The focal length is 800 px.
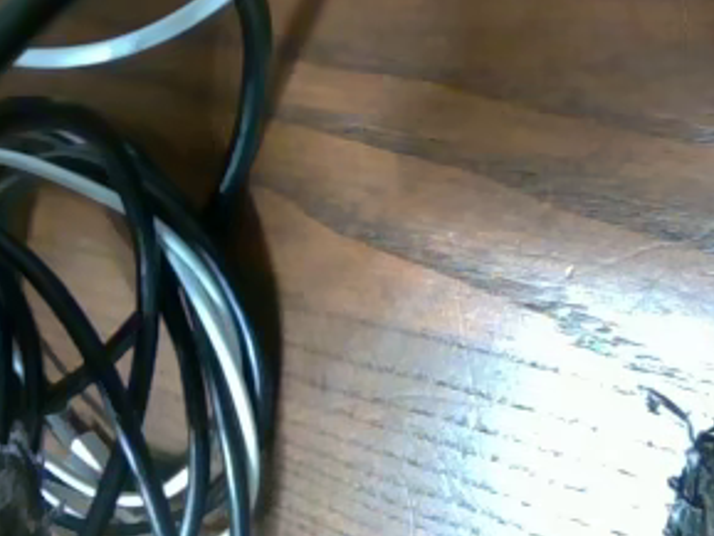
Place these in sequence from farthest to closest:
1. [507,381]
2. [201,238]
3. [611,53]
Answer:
[201,238] > [507,381] > [611,53]

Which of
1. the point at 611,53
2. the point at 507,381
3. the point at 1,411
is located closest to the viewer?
the point at 611,53

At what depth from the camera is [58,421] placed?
19.5 cm

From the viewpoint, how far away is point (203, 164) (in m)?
0.156

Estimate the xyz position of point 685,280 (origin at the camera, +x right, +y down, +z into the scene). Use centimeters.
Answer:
(4.5, 0.2, 11.0)

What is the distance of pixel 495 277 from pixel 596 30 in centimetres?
4.0

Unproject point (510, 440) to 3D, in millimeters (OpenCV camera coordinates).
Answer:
(25, 28, 133)

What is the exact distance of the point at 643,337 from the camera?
11.5 cm

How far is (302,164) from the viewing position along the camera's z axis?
0.142m

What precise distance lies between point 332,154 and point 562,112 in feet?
0.135

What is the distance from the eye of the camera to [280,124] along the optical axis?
0.142 meters

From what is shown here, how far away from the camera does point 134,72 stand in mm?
160

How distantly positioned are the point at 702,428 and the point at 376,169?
0.063m

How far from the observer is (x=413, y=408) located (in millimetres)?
142

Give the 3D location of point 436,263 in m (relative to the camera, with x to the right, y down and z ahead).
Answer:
(0.013, -0.001, 0.132)

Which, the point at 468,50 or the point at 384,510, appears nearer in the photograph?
the point at 468,50

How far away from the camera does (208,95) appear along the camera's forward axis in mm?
150

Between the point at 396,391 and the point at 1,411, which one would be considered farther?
the point at 1,411

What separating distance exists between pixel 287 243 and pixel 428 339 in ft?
0.106

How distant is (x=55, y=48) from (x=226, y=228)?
0.183ft

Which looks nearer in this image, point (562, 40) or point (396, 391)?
point (562, 40)

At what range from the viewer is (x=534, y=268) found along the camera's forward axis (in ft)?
0.400
